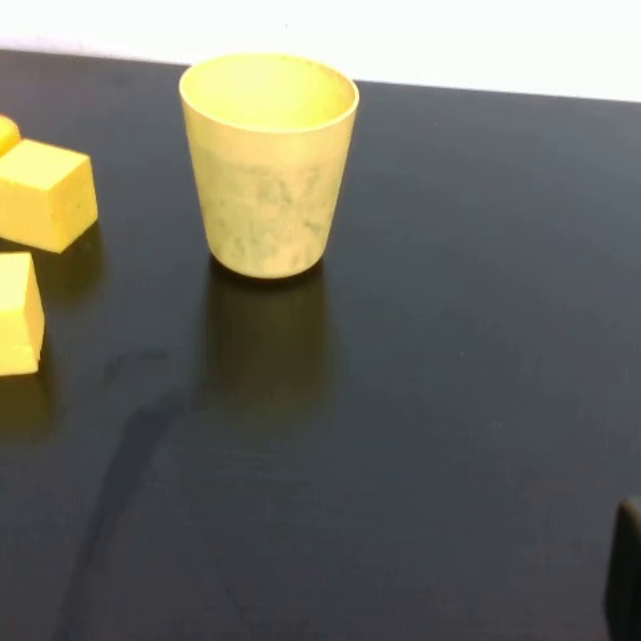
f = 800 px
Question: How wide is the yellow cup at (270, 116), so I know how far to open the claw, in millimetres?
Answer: 66 millimetres

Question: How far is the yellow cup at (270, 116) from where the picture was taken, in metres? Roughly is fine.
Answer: 0.40 metres

